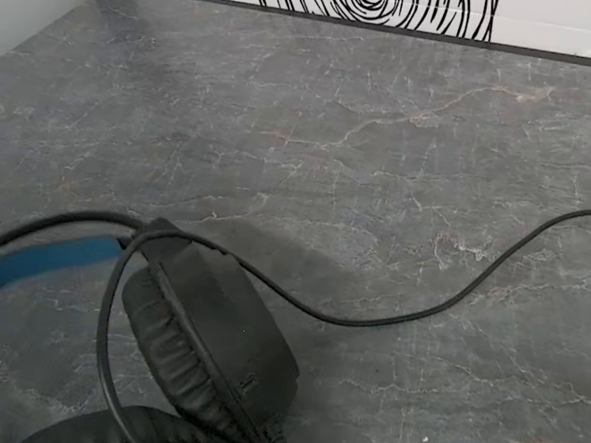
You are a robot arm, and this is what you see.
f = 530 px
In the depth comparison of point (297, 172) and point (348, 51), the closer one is point (297, 172).
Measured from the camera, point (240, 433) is 24.9 cm away.
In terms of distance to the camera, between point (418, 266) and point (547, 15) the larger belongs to point (547, 15).
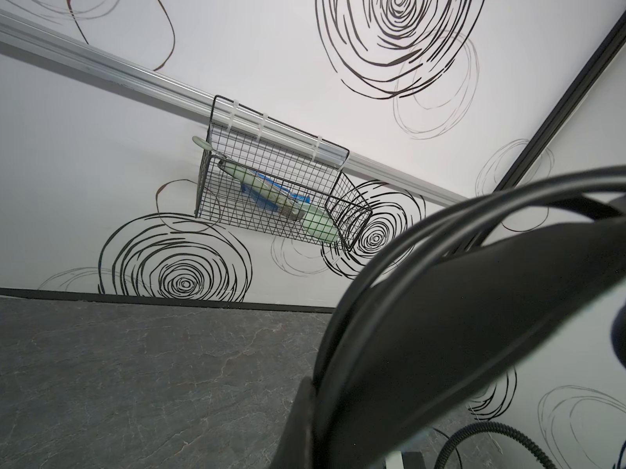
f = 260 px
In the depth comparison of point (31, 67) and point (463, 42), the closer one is point (31, 67).
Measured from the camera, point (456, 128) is 61.0 cm away.
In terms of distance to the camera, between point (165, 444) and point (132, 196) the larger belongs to point (132, 196).
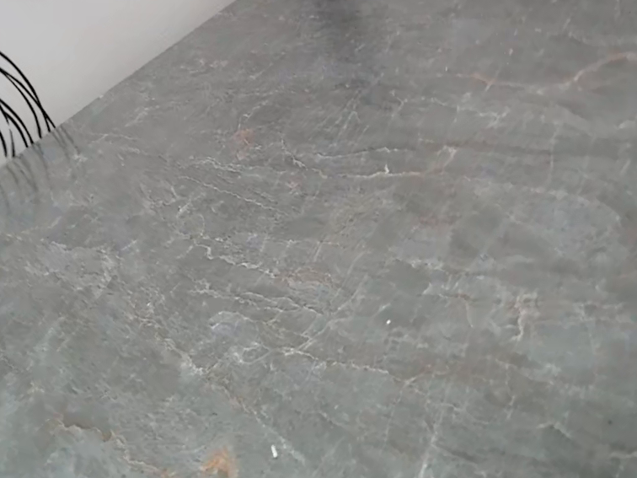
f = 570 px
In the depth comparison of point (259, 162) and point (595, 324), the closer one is point (595, 324).
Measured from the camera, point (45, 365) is 33.9 cm away.
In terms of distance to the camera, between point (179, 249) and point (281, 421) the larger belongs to point (179, 249).
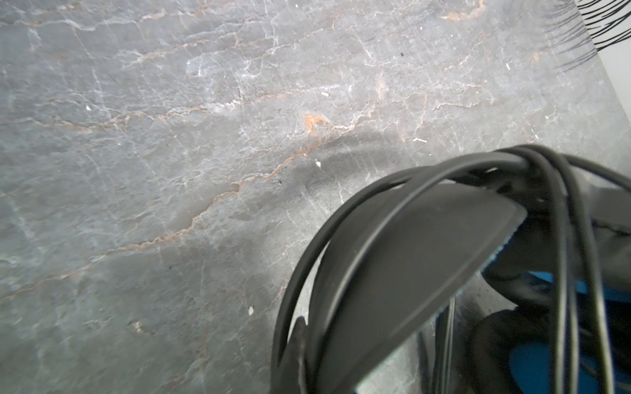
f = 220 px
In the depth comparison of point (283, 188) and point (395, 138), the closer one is point (283, 188).
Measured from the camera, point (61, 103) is 10.6 cm away.
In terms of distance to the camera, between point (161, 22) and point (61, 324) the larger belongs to point (161, 22).
